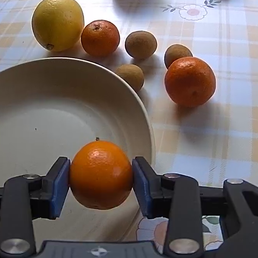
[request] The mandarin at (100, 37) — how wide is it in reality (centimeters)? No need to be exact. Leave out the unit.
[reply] 4
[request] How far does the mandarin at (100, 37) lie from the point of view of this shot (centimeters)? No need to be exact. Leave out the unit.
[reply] 27
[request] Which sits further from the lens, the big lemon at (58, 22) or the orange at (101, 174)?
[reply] big lemon
